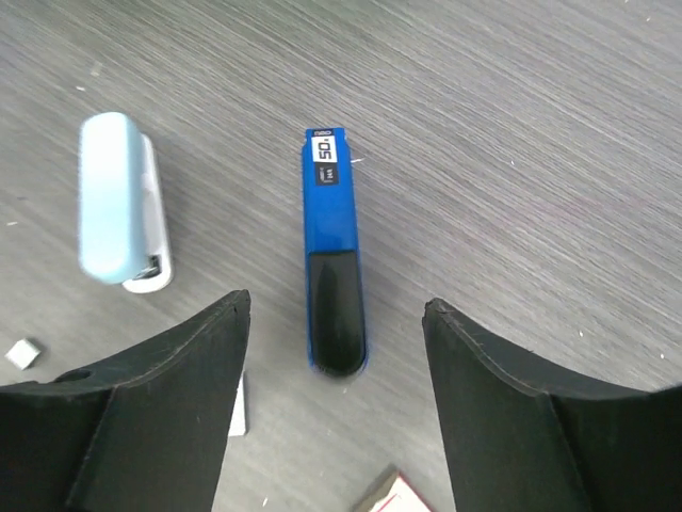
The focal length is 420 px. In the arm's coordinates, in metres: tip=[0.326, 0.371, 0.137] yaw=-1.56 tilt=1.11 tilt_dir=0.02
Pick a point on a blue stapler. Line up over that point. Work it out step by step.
Blue stapler: pixel (337, 338)
Going straight down, the gripper lands at: (338, 319)
Offset right in the picture ≈ 0.000 m
Offset up in the picture ≈ -0.009 m
Picture right, in the arm's axes = (cos(yaw), sin(yaw)) = (cos(-1.56), sin(-1.56)) = (0.011, -1.000)
Picture up, in the arm's axes = (-sin(yaw), cos(yaw)) = (1.000, 0.011)
Move = offset right · picture right + offset up · picture up = 0.000 · (0.011, -1.000) + (-0.009) · (1.000, 0.011) = (-0.009, 0.000) m
New position = tip + move = (0.326, 0.371) + (-0.009, 0.000) = (0.317, 0.371) m
Distance to move = √((-0.009)² + 0.000²) = 0.009 m
Lined up before the move (within 0.02 m)? 0.009 < 0.02, so yes
